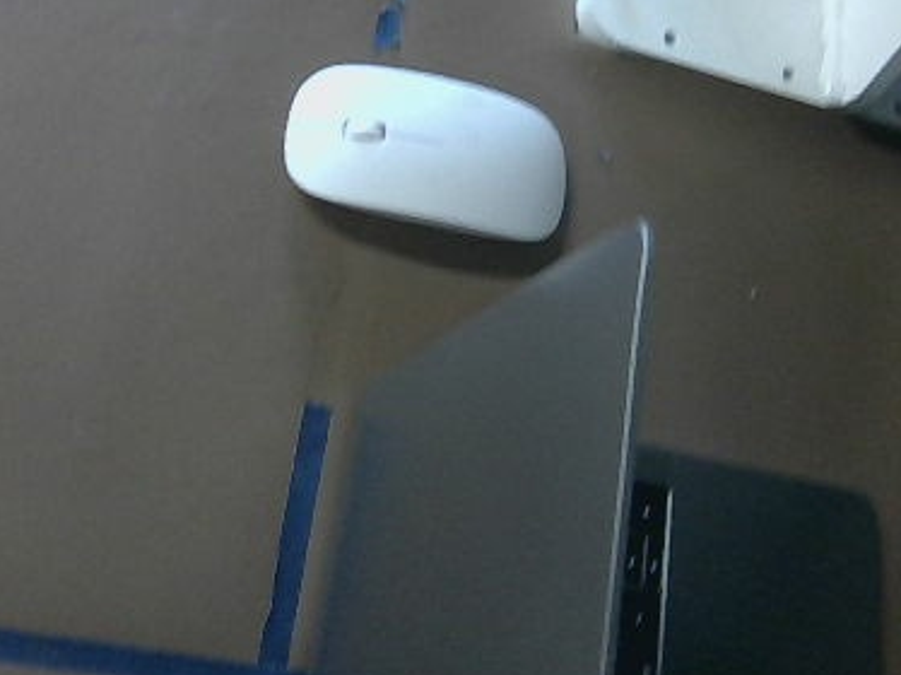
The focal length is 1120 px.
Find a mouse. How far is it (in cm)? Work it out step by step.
Position in the image: (398, 143)
Endpoints: (287, 119), (566, 177)
Span in the image = √((566 − 287)² + (177 − 119)²) = 285 px
Physical span ≈ 10.9 cm
Distance from the camera = focal length × physical span / span in the image = 1120 × 10.9 / 285 = 42.8 cm
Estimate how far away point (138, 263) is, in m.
0.39
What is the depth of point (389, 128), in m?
0.41
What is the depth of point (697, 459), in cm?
41.8
